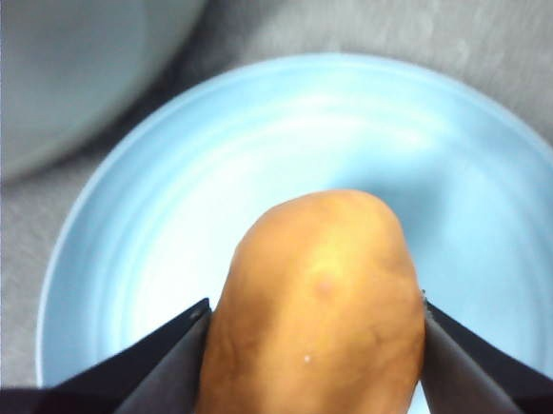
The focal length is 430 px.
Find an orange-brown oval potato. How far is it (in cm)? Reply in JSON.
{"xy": [316, 335], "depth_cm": 8.7}
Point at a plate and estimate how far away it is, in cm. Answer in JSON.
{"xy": [506, 233], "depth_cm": 16.0}
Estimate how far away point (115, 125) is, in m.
0.184
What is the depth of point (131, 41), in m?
0.157
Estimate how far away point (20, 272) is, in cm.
18.4
